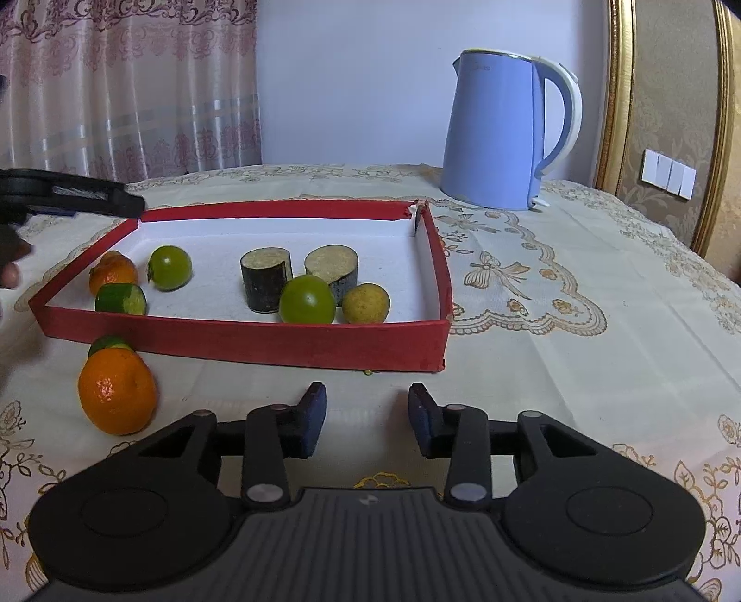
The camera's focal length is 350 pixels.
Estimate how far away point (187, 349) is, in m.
0.179
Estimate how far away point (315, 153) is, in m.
1.212
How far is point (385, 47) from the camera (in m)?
0.897
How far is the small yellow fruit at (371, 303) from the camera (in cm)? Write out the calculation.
Actual size: about 2.8 cm
Edges: (342, 303), (390, 303)
Size in pixels = 390 - 342 = 48 px
Distance = focal length * actual size / size in pixels = 350 * 2.8 / 48 = 20.4 cm
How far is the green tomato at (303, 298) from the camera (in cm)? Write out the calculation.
Actual size: about 3.2 cm
Edges: (280, 298), (334, 299)
Size in pixels = sqrt((334 - 280)^2 + (299 - 298)^2) = 54 px
Distance = focal length * actual size / size in pixels = 350 * 3.2 / 54 = 20.7 cm
